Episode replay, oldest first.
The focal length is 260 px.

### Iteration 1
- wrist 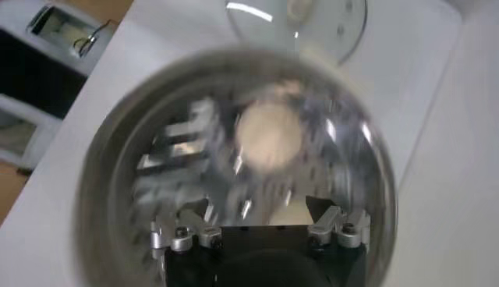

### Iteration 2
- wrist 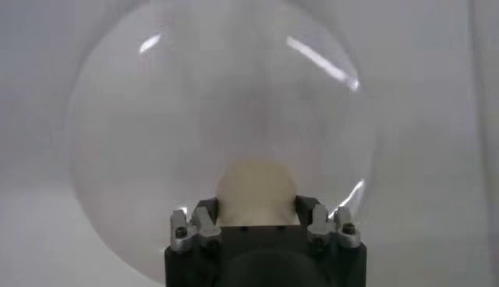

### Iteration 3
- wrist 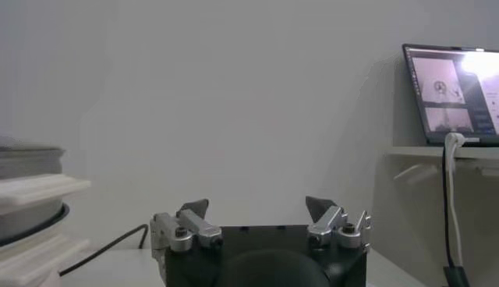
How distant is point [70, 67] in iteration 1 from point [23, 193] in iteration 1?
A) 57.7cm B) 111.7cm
A
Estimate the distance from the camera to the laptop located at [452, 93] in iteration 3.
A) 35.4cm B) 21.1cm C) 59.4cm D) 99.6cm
C
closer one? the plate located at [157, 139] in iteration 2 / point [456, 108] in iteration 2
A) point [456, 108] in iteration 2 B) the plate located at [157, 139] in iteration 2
B
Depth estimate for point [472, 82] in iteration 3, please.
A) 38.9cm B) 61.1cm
B
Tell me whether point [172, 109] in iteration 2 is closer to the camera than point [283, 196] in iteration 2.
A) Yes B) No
B
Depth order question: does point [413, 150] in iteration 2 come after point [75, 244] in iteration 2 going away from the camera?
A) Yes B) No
A
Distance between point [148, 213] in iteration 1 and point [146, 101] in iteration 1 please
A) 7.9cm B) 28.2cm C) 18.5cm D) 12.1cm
D
